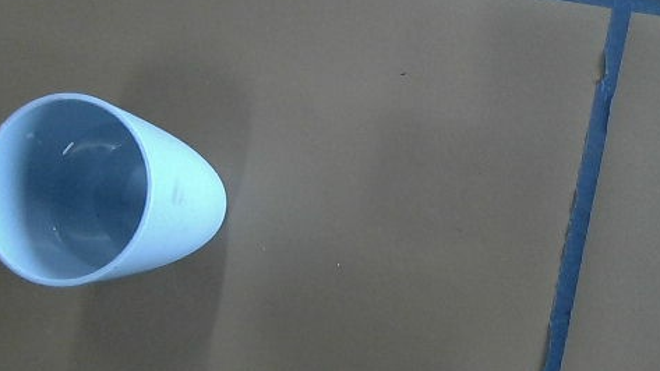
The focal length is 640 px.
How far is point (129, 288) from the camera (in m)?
0.366
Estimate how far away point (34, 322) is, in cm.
37.1
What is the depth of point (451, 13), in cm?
35.5
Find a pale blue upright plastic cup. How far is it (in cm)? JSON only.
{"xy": [190, 198], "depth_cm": 30.1}
